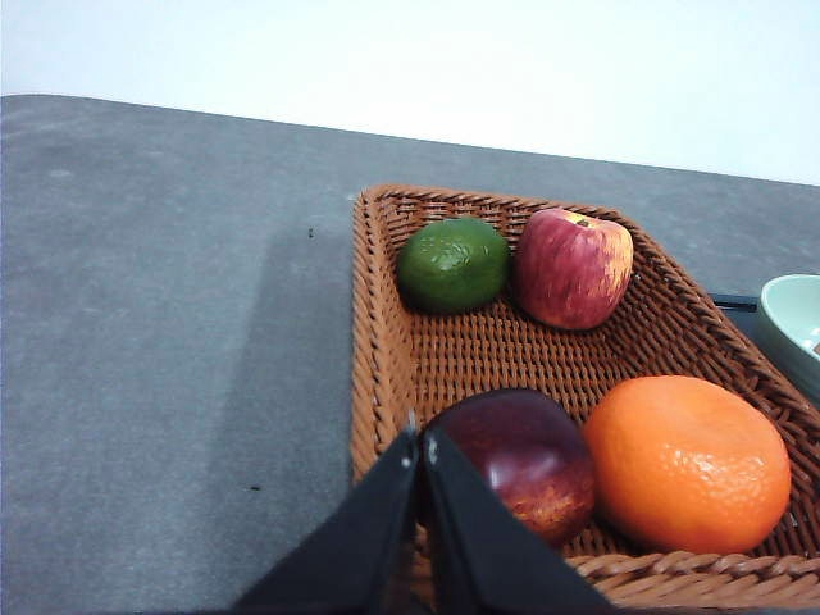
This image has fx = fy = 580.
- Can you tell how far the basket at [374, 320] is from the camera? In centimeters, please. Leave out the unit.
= 25.6
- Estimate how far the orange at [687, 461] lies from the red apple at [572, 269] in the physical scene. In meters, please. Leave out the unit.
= 0.147
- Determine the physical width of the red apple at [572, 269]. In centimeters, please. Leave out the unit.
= 6.8
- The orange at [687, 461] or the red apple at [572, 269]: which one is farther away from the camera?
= red apple
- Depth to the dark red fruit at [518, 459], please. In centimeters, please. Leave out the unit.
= 19.6
